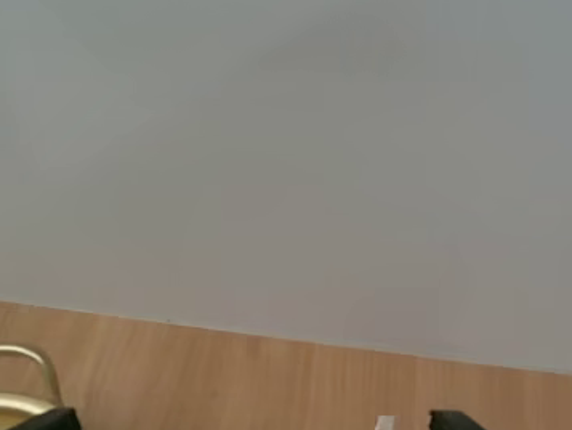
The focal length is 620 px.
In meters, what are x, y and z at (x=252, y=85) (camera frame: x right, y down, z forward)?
(-0.018, -0.070, 0.350)

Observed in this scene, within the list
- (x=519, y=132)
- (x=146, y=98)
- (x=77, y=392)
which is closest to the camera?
(x=519, y=132)

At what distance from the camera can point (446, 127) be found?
0.342 m

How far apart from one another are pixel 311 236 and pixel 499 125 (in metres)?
0.146

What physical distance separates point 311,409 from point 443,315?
121 millimetres

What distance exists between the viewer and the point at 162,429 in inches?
17.80

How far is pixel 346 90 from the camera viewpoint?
0.339m

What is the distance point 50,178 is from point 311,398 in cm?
24.4

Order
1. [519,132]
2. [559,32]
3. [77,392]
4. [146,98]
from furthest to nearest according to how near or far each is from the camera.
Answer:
[77,392] → [146,98] → [519,132] → [559,32]

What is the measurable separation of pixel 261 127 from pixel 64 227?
0.188m

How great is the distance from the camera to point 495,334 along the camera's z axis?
0.454m

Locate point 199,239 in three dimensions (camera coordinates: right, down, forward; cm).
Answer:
(-6.1, 1.8, 44.8)

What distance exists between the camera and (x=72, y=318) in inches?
21.07

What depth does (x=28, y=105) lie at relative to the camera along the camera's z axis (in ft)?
1.288

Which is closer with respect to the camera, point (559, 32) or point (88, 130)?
point (559, 32)

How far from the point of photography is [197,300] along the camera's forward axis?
1.634 ft

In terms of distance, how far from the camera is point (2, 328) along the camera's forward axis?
53.0cm

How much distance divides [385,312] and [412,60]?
20.8 cm

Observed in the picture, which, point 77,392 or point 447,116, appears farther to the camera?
point 77,392

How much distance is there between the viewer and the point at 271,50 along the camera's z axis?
1.092 feet

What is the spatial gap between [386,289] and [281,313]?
3.60 inches

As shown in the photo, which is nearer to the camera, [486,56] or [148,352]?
[486,56]

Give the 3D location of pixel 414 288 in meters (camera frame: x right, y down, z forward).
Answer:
(0.092, 0.052, 0.437)
